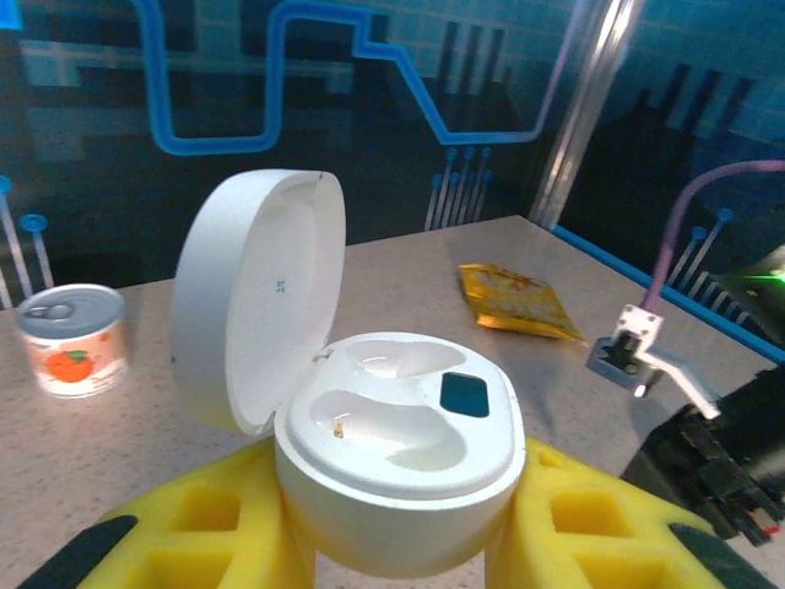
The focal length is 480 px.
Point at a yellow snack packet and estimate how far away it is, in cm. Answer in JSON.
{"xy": [510, 301], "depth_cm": 59.8}
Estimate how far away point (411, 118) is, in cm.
63.2
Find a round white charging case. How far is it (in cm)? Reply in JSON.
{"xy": [401, 444], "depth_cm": 7.2}
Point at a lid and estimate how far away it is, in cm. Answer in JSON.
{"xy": [66, 312], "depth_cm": 38.1}
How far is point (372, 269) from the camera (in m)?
0.638
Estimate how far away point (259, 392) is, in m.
0.076
